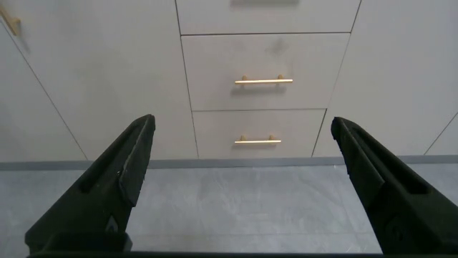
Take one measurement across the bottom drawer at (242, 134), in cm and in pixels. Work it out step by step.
Actual size ≈ 36.8 cm
Opposite edges: (196, 135), (318, 133)
Apparent size = √((318 − 196)² + (135 − 133)²) = 122 px
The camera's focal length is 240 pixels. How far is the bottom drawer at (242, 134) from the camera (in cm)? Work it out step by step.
Distance from the camera = focal length × actual size / apparent size = 240 × 36.8 / 122 = 72.4 cm
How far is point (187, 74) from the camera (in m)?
0.562
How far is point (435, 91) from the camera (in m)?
0.601
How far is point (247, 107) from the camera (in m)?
0.632
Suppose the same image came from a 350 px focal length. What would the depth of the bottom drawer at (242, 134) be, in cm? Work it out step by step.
Distance from the camera = focal length × actual size / apparent size = 350 × 36.8 / 122 = 105.6 cm
